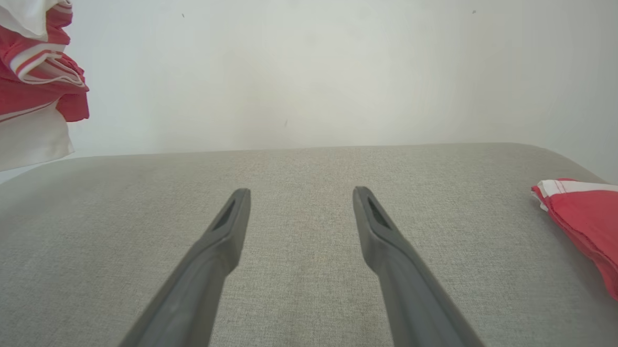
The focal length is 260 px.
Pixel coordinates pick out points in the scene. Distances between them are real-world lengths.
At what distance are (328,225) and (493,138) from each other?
0.507 m

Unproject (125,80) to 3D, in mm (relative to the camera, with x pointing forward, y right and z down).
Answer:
(614, -436, -222)

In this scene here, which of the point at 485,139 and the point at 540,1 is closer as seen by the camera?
the point at 540,1

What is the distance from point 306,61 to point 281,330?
1.661 ft

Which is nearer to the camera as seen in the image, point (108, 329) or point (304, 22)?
point (108, 329)

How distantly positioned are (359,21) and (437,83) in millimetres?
201

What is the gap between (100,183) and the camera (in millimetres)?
392

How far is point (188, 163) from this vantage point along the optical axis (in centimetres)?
43.0

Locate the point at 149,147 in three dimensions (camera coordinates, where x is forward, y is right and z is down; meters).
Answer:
(0.687, -0.425, -0.071)

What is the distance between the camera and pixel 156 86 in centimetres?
61.2

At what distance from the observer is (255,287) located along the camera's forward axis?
20.7cm

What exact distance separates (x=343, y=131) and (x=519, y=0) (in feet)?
1.298

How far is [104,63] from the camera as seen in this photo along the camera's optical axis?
60.3 cm

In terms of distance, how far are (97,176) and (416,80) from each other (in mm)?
615

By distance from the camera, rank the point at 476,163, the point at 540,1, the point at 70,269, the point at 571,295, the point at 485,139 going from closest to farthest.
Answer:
the point at 571,295
the point at 70,269
the point at 476,163
the point at 540,1
the point at 485,139

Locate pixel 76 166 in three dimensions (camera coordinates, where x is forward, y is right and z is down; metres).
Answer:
(0.485, -0.447, -0.013)

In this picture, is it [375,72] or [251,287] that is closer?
[251,287]

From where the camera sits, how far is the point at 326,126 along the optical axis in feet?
1.971

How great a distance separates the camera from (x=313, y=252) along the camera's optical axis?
23.1 cm

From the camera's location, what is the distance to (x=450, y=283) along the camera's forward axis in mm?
193

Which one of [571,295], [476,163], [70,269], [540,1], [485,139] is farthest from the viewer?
[485,139]

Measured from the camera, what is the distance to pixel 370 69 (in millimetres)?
536

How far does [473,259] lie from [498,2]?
49.8 cm
